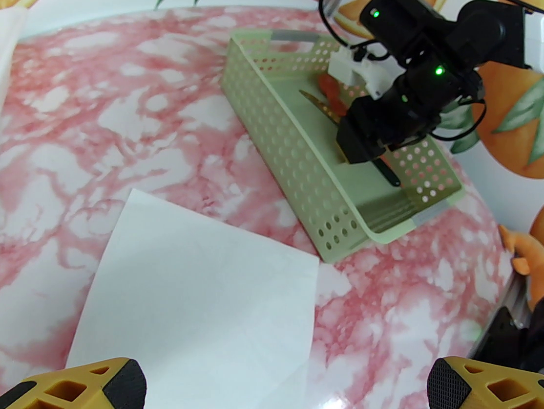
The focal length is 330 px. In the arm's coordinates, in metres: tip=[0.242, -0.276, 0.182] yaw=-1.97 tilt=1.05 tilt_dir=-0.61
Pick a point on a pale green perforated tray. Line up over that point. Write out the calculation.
Pale green perforated tray: at (345, 206)
Spot straight below the gripper: (190, 384)
Gap right in the image ≈ 0.106 m
Gap up in the image ≈ 0.145 m
Image right, in the arm's axes = (cos(yaw), sin(yaw)) = (cos(-1.97), sin(-1.97)) = (-0.389, -0.921)
Image up, in the arm's axes = (-sin(yaw), cos(yaw)) = (0.921, -0.389)
Move = gap right × image right + gap up × image up = 0.106 × (-0.389, -0.921) + 0.145 × (0.921, -0.389) = (0.092, -0.154) m
New position = tip + move = (0.242, -0.276) + (0.092, -0.154) = (0.334, -0.430) m
Length of the move = √(0.092² + (-0.154)²) = 0.179 m
Lined up before the move (within 0.02 m)? 0.179 ≥ 0.02, so no
